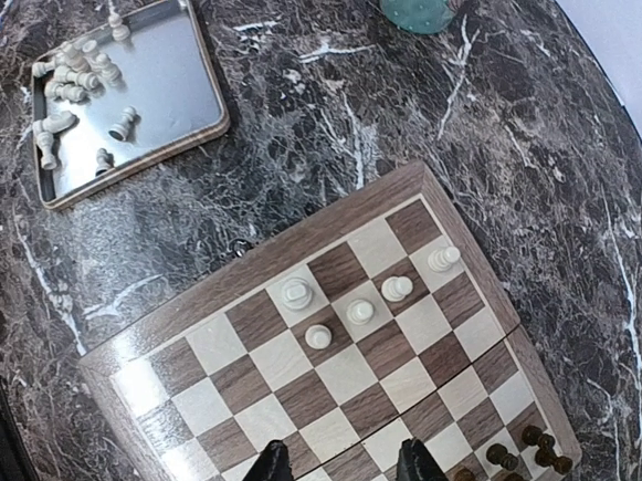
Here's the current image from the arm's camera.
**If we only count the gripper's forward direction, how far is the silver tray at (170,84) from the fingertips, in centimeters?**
24.9

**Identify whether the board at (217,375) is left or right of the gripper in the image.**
left

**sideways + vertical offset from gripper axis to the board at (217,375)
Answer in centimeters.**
left by 8.1 and down by 7.3

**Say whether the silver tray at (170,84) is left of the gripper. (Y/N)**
Y

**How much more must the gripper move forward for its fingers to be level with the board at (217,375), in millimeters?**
110

